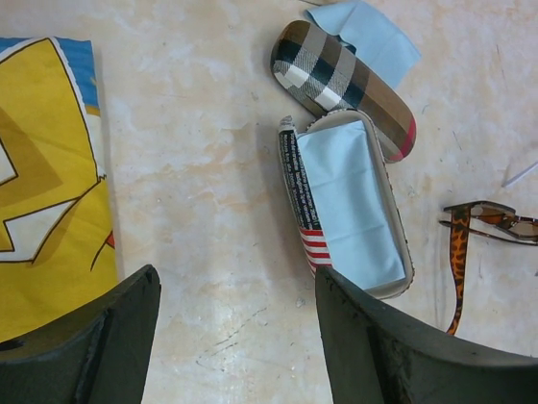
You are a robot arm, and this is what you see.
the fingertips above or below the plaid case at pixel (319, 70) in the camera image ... below
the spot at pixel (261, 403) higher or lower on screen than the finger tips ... lower
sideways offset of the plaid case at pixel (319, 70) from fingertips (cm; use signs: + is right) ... 6
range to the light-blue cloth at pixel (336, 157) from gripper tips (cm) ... 20
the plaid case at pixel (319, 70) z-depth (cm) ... 30
